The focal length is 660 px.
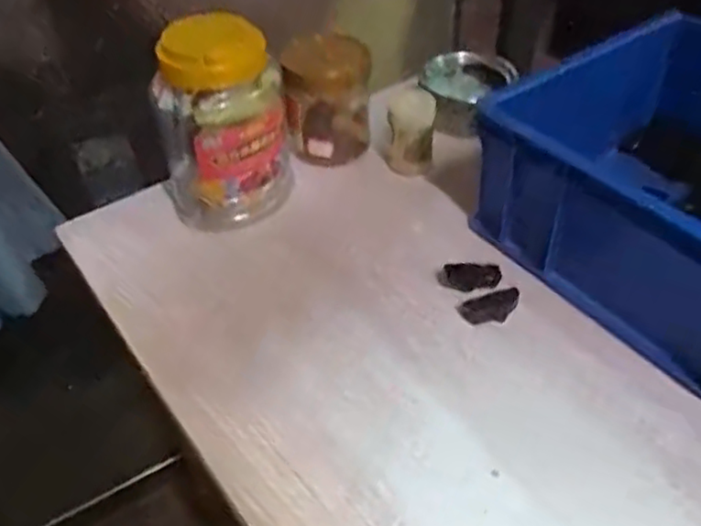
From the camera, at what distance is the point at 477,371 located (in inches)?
19.23

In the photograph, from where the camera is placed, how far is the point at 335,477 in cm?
42.8

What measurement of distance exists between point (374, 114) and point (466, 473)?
0.384 m

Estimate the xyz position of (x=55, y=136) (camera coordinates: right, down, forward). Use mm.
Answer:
(-462, -197, 1032)

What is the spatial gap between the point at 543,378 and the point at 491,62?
0.380m

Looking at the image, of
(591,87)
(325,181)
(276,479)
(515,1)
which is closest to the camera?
(276,479)

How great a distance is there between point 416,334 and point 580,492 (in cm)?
16.3

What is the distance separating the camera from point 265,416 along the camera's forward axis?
0.458 meters

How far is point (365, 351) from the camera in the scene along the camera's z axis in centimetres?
50.6

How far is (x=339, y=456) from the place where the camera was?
43.9 centimetres

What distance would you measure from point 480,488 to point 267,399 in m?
0.159

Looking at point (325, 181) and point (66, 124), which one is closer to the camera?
point (325, 181)

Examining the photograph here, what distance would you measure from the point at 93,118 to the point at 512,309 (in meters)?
0.825

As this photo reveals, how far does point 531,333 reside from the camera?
1.660 feet

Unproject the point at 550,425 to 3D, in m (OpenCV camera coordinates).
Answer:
(0.137, 0.111, 0.450)

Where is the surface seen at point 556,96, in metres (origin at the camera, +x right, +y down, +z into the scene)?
(0.171, -0.138, 0.546)

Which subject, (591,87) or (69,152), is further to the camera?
(69,152)

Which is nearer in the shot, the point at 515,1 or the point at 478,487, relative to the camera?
the point at 478,487

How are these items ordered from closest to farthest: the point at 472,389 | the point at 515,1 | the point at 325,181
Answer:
the point at 472,389 < the point at 325,181 < the point at 515,1

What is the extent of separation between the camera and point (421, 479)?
0.429m

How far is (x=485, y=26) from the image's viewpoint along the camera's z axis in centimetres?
103.3

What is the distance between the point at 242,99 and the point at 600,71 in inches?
11.82

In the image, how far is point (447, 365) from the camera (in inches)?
19.42
